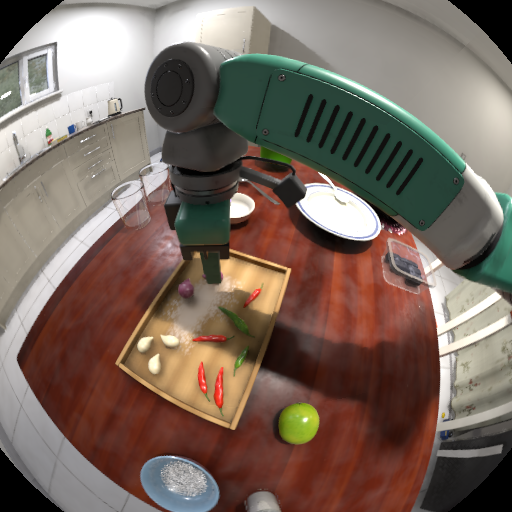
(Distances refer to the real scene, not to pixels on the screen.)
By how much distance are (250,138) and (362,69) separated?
2.48m

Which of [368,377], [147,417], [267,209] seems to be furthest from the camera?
[267,209]

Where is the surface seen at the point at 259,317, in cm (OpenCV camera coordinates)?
(0.5, 9.1, 27.5)

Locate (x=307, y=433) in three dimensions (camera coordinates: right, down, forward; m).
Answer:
(0.056, 0.194, 0.142)

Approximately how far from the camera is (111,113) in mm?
1315

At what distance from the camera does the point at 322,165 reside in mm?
94

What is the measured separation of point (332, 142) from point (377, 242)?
441 mm

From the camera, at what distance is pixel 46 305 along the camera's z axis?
8.70 inches

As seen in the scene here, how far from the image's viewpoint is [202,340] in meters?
0.24

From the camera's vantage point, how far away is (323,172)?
99 mm

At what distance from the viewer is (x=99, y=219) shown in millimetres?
1503

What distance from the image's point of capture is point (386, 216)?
513 mm

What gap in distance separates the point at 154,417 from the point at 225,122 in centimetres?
32.1

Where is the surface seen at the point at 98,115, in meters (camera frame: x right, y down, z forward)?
(-1.953, -1.742, 1.350)

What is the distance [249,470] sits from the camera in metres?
0.13

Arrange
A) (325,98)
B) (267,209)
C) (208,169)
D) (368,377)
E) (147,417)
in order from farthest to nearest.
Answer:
(267,209), (368,377), (147,417), (208,169), (325,98)

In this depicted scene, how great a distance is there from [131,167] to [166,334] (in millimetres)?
2383

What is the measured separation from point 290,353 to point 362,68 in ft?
8.46

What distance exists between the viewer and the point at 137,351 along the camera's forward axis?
21.6 centimetres

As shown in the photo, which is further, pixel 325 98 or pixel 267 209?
pixel 267 209

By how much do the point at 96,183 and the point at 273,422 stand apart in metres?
2.29

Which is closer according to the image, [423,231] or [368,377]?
[423,231]

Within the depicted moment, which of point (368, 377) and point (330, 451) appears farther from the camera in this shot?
point (368, 377)
